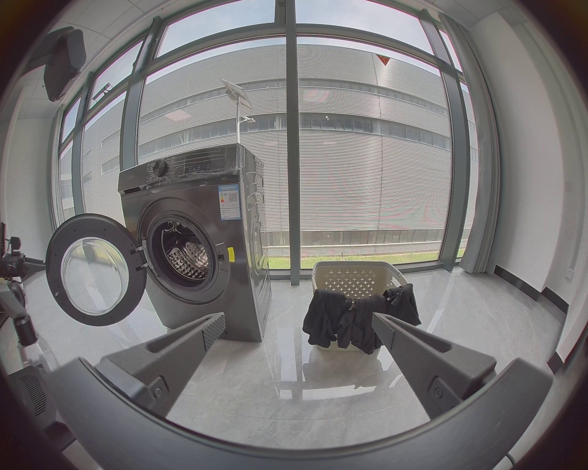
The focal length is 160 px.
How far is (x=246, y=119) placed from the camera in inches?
37.17

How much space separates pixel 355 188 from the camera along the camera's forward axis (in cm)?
108.8

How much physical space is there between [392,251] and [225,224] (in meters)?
1.33

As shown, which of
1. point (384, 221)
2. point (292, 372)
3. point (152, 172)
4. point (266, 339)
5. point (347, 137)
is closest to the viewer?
point (152, 172)

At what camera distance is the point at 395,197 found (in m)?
1.10

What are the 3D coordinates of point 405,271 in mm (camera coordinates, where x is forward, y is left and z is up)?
(1216, -987, -335)

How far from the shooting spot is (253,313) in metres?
0.60

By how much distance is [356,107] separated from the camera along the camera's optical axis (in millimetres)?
904

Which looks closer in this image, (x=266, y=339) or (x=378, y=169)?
(x=266, y=339)

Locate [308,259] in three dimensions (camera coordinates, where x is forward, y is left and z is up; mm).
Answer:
(1249, -118, -205)

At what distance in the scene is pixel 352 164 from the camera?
1.04 meters

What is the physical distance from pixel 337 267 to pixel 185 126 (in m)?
1.49

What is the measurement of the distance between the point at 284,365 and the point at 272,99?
5.108 ft

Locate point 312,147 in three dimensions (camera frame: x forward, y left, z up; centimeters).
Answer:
(100.7, -12.7, 59.4)

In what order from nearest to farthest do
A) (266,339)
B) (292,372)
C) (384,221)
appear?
(292,372) → (266,339) → (384,221)

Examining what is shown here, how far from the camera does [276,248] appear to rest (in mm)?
1211

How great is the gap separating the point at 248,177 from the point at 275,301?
2.567 feet

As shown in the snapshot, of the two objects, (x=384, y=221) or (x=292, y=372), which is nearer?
(x=292, y=372)

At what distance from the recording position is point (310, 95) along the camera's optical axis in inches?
34.93

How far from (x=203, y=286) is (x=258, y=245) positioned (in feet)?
0.93

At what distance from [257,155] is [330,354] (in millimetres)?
1238

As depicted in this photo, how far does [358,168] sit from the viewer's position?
104.5cm

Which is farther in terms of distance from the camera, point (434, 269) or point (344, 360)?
point (434, 269)
